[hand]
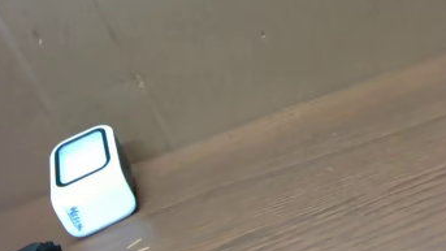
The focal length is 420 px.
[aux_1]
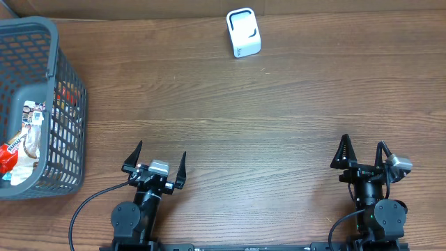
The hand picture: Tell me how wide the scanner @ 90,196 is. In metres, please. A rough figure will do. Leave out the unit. 0.09
